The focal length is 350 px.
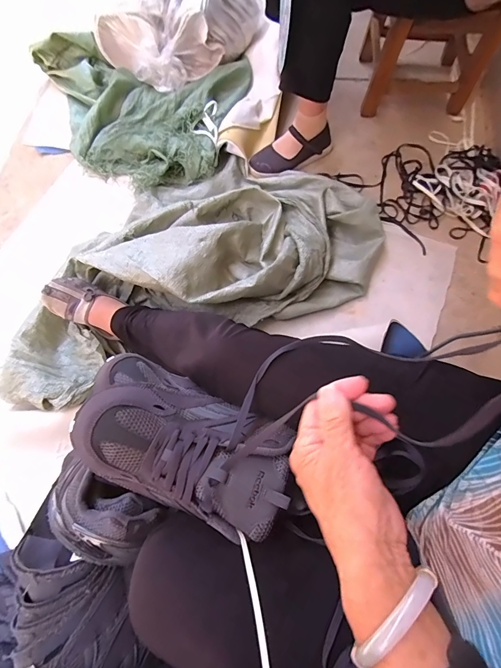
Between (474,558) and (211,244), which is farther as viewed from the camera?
(211,244)

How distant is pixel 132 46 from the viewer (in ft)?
3.343

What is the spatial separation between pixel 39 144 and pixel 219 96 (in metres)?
0.542

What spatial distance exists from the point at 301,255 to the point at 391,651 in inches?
24.86

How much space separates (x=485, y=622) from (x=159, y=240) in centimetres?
70.7

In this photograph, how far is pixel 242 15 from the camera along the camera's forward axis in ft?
3.458

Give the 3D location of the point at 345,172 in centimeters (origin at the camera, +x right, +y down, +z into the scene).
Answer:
(25.6, -43.3, 94.9)

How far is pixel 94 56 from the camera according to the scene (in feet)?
3.603

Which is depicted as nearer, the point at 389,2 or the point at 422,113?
the point at 389,2

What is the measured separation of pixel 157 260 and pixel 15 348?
32.2cm

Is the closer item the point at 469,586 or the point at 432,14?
the point at 469,586

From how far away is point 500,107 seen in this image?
38.89 inches

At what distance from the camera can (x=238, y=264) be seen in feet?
2.507

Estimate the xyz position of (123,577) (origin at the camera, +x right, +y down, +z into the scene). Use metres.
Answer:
(-0.145, 0.279, 0.405)

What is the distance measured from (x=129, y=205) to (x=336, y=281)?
1.846 ft

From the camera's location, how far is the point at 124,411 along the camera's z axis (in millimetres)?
336

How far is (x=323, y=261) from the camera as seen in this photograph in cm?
76.5

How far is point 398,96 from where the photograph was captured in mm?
992

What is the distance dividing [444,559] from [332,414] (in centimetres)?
18.7

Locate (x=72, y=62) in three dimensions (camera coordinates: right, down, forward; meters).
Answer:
(-0.561, -0.856, 1.115)

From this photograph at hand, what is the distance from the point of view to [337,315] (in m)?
0.803

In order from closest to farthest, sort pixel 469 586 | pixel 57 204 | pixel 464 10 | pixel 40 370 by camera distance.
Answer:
1. pixel 469 586
2. pixel 40 370
3. pixel 464 10
4. pixel 57 204

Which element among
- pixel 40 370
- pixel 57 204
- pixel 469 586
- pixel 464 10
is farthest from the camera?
pixel 57 204
